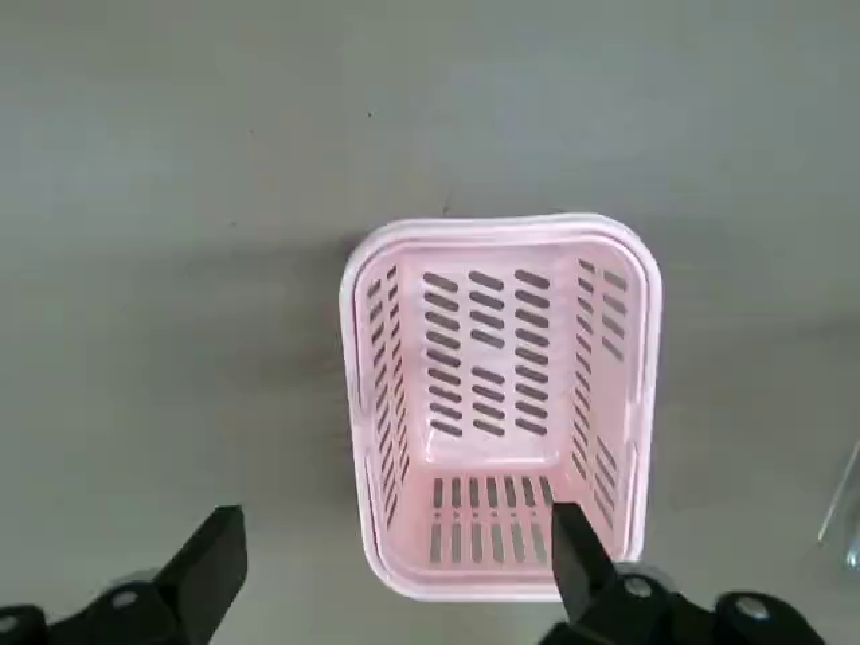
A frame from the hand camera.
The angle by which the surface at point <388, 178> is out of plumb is 90 deg.
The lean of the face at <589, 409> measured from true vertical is 4 deg.
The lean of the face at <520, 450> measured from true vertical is 89 deg.
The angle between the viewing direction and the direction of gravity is 15 deg.
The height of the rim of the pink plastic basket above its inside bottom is 150 mm.
